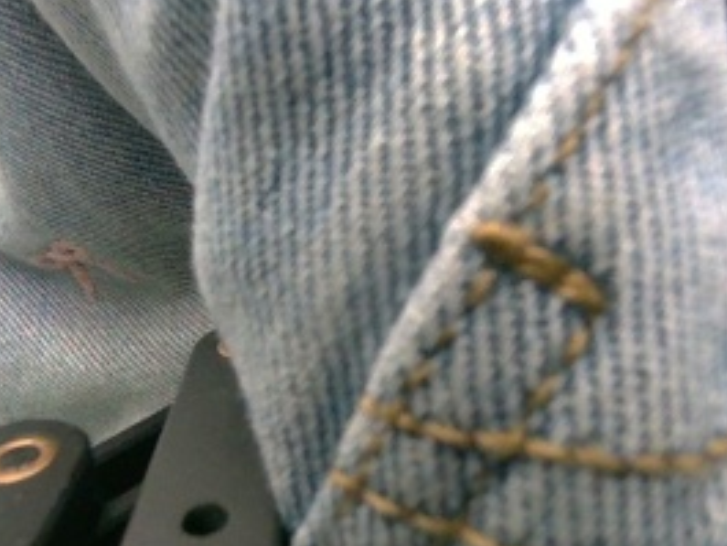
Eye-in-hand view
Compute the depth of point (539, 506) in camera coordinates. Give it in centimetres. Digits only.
5.0
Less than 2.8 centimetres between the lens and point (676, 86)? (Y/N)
N.
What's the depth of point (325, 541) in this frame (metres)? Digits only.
0.056
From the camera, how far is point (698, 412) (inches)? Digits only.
1.9
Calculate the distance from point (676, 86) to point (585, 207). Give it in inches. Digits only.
0.5
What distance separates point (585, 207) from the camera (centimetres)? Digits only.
4.9
